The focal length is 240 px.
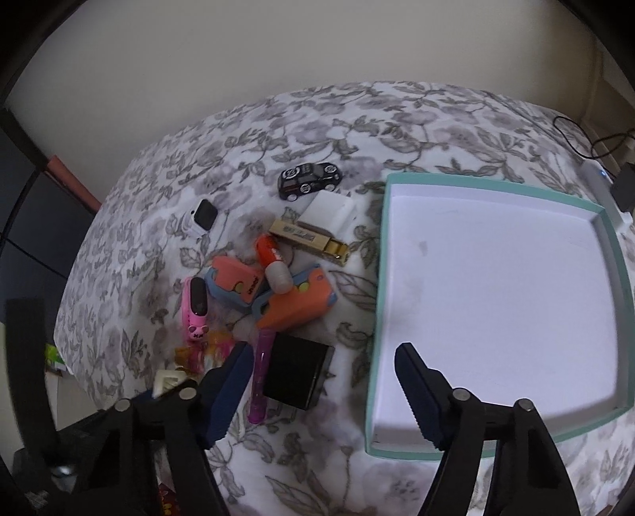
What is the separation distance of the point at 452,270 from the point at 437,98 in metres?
0.326

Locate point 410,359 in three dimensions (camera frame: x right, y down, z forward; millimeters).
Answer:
(37, 33, 93)

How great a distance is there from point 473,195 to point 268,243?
0.207m

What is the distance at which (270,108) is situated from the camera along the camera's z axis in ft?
1.286

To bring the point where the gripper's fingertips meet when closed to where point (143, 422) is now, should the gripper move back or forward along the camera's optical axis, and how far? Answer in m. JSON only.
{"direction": "back", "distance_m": 0.070}

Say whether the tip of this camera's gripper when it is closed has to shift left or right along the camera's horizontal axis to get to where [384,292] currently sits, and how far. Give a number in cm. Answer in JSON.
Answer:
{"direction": "right", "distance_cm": 4.5}

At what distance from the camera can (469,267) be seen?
18.2 cm

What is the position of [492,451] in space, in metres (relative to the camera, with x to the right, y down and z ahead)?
(0.118, 0.118, 0.105)

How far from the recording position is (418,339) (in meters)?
0.173

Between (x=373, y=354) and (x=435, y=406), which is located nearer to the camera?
(x=435, y=406)

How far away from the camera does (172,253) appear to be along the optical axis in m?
0.289

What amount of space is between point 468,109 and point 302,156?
0.285 metres

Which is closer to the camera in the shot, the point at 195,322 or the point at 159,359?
the point at 195,322

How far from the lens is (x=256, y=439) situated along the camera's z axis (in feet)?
0.561

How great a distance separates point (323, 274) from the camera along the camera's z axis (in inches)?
7.71

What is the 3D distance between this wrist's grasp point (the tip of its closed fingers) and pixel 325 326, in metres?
0.070

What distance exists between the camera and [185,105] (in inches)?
18.19

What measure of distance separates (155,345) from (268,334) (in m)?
0.176

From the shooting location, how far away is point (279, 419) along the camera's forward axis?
0.573ft

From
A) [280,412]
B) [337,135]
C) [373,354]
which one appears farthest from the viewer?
[337,135]

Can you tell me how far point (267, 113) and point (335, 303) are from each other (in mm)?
403

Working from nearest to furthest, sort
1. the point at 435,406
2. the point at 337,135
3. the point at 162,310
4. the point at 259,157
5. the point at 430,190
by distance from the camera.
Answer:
the point at 435,406 → the point at 430,190 → the point at 162,310 → the point at 337,135 → the point at 259,157

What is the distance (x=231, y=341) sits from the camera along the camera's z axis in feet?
0.623

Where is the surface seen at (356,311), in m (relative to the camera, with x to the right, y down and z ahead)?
(0.028, 0.026, 0.198)

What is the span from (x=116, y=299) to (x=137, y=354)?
13.1cm

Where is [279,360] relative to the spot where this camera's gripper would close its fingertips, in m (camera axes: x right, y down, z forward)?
(-0.032, 0.022, 0.039)

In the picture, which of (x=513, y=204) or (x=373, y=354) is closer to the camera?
(x=373, y=354)
